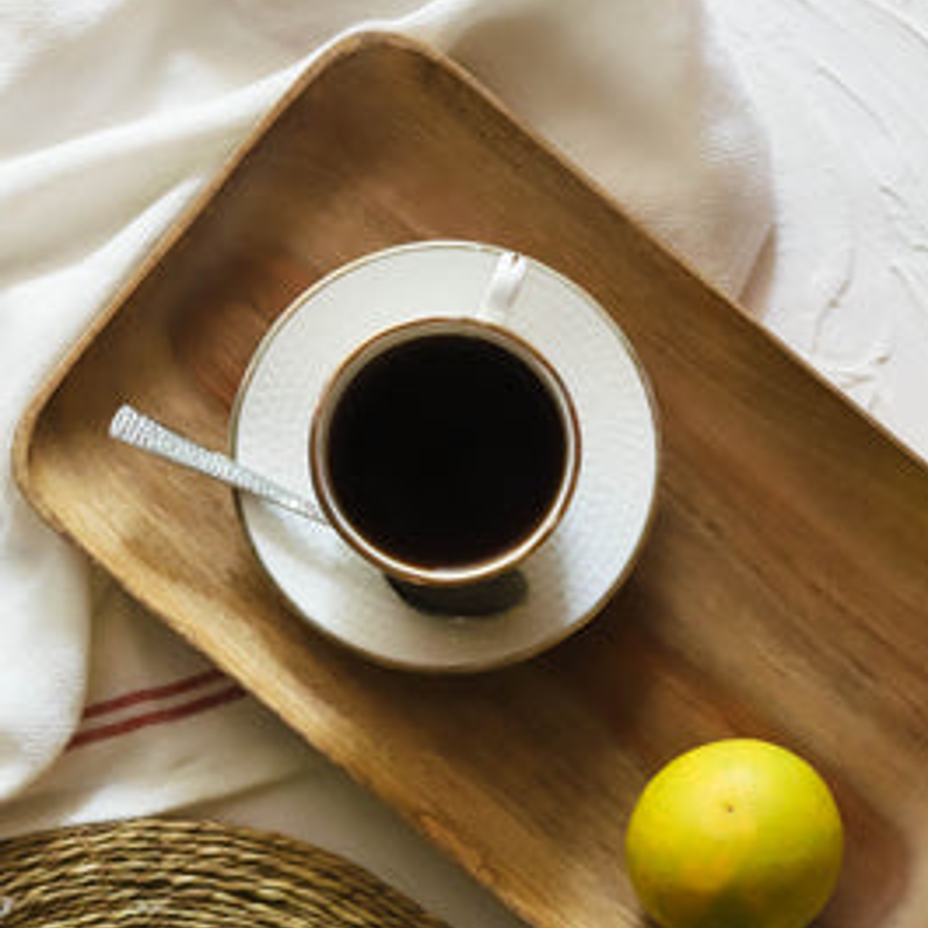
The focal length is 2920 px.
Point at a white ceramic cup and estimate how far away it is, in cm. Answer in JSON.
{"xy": [446, 453], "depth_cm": 92.7}
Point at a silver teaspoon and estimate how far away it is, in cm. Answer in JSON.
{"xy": [204, 460], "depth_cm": 94.7}
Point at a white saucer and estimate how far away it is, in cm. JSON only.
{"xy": [558, 558], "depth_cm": 95.5}
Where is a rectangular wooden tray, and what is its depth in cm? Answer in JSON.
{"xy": [698, 625], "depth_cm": 98.1}
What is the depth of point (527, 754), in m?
0.976
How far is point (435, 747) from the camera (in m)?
0.973
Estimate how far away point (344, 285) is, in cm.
95.8
